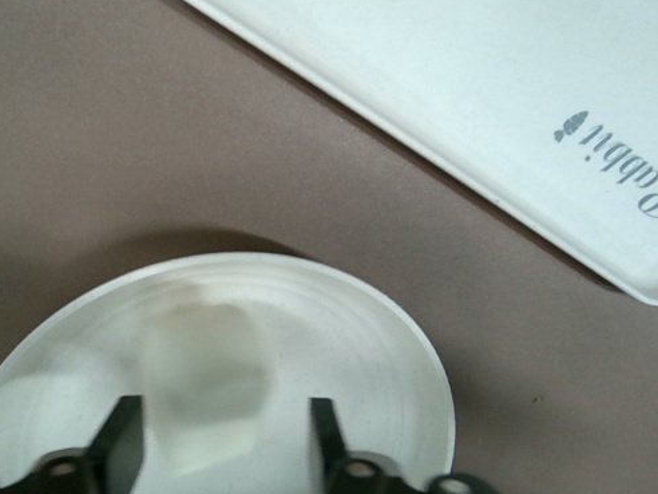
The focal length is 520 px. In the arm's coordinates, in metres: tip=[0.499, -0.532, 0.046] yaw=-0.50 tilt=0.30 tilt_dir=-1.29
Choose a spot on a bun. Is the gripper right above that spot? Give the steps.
Bun: pixel (206, 383)
Where the gripper would land: (210, 387)
Error right in the image ~ -0.002 m
Error up in the image ~ 0.001 m
Image right, in the arm's axes = (cos(yaw), sin(yaw)) = (cos(-0.50), sin(-0.50)) = (0.878, -0.479)
Image up, in the arm's axes = (-sin(yaw), cos(yaw)) = (0.479, 0.878)
Move = error right * image right + error up * image up = -0.002 * (0.878, -0.479) + 0.001 * (0.479, 0.878) = (-0.001, 0.002) m
Goal = tip + move = (0.499, -0.532) + (-0.001, 0.002) = (0.498, -0.530) m
Distance to move = sqrt((-0.001)**2 + 0.002**2) = 0.002 m
Lined up (within 0.02 m)? 0.002 < 0.02, so yes
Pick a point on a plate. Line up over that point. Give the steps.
Plate: pixel (401, 363)
Where the gripper would land: (210, 387)
Error right in the image ~ 0.080 m
Error up in the image ~ -0.002 m
Image right, in the arm's axes = (cos(yaw), sin(yaw)) = (cos(-0.50), sin(-0.50)) = (0.878, -0.479)
Image up, in the arm's axes = (-sin(yaw), cos(yaw)) = (0.479, 0.878)
Move = error right * image right + error up * image up = 0.080 * (0.878, -0.479) + (-0.002) * (0.479, 0.878) = (0.069, -0.040) m
Goal = tip + move = (0.499, -0.532) + (0.069, -0.040) = (0.568, -0.572) m
Distance to move = sqrt(0.069**2 + (-0.040)**2) = 0.080 m
Lined up to begin with (within 0.02 m)? 0.080 >= 0.02, so no
